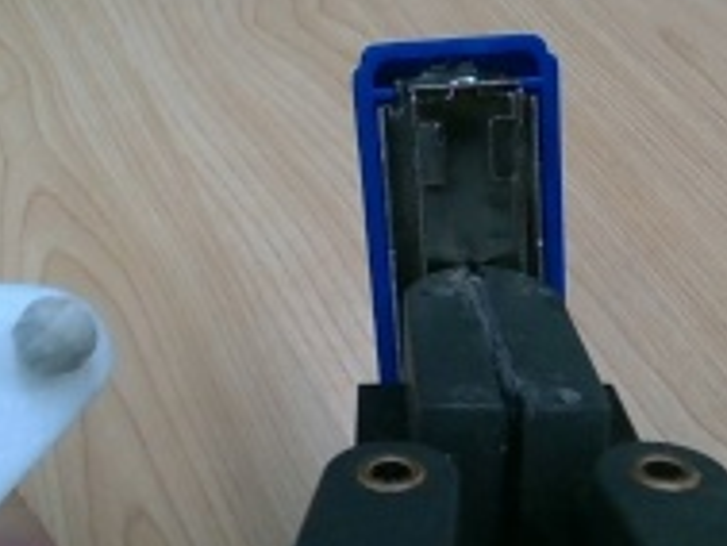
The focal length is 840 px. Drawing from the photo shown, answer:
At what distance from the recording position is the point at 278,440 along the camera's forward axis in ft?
0.653

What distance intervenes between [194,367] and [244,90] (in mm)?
116

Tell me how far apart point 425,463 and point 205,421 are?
0.464 ft

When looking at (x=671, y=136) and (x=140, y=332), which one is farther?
(x=671, y=136)

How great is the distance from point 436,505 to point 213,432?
0.144 metres

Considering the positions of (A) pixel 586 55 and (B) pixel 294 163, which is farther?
(A) pixel 586 55

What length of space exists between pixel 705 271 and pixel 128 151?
17.9cm

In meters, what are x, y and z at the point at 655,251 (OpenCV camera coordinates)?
(0.083, -0.006, 0.233)

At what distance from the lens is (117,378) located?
0.213 metres

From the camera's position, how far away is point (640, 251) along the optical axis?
0.233m

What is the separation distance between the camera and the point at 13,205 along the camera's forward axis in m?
0.258

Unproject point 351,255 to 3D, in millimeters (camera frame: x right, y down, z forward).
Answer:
(-3, -5, 237)

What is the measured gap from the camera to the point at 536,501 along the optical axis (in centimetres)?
7.7

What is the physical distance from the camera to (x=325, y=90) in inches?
11.38

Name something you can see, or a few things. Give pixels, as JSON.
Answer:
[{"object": "blue top cover", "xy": [455, 128]}]

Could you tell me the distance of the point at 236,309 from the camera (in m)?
0.227

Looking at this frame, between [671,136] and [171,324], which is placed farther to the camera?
[671,136]

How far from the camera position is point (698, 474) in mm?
69
